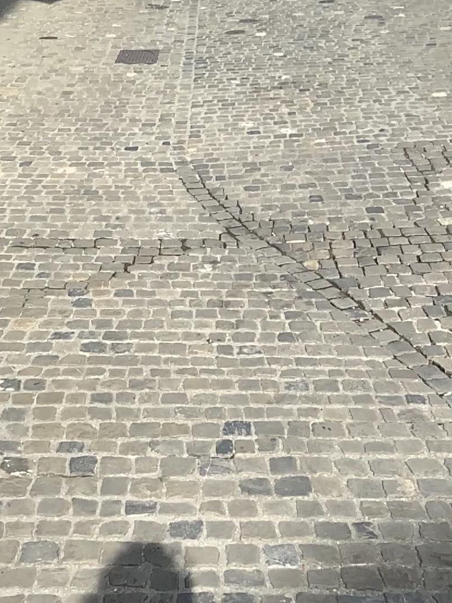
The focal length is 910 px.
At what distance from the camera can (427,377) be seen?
3187mm

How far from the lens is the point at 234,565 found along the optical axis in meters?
2.28

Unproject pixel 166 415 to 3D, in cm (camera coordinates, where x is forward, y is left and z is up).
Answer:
(292, 19, -37)

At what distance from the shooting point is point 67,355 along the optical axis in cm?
327

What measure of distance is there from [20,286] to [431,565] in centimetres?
217

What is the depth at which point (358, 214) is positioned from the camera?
15.0 feet

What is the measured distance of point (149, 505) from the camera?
249 centimetres

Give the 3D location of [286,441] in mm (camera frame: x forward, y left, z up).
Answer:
(2811, -184, -431)

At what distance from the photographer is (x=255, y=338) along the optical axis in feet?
11.3

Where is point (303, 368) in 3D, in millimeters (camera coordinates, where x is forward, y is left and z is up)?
(3234, -271, -237)

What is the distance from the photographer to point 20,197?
480cm

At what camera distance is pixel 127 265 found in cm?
404

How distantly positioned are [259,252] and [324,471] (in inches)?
66.7

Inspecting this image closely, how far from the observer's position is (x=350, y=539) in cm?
238
